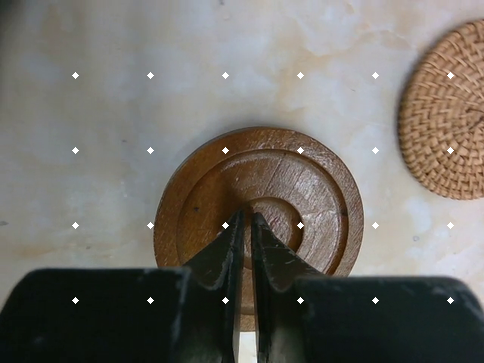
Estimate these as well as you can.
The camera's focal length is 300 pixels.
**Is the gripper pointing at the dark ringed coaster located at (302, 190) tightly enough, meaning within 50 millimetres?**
Yep

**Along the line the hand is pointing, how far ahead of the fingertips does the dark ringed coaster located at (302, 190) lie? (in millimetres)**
12

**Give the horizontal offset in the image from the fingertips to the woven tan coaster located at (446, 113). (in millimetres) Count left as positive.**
-109

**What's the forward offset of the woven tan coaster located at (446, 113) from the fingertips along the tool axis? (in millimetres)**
52

